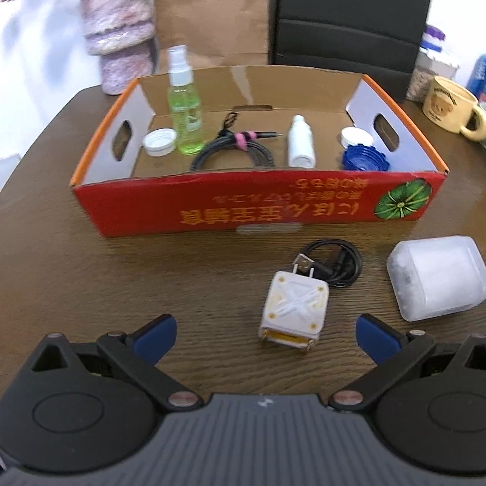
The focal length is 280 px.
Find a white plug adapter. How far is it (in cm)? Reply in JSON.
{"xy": [293, 308], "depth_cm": 17.9}
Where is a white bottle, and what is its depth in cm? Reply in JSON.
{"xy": [301, 142], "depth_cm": 29.0}
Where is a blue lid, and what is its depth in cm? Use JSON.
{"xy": [365, 159], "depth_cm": 29.5}
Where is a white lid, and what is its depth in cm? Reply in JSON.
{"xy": [160, 141], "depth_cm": 30.1}
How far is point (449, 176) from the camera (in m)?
0.328
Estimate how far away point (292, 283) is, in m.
0.189
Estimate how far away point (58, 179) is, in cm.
28.9
